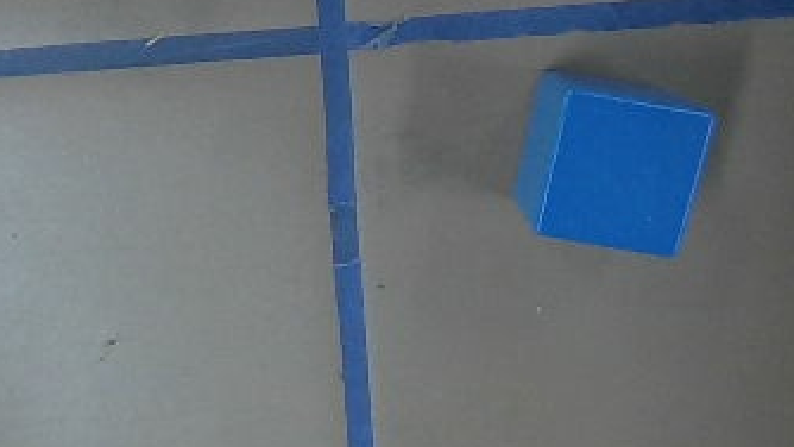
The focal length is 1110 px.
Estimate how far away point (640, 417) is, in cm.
43.1
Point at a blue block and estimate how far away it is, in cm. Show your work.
Position in the image: (616, 153)
Edge pixels: (527, 147), (696, 183)
Size in the image = √((696 − 527)² + (183 − 147)²) = 173 px
Actual size ≈ 5.7 cm
Distance = focal length × actual size ÷ size in the image = 1110 × 5.7 ÷ 173 = 36.6 cm
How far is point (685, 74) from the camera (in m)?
0.395
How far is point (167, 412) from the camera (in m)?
0.433
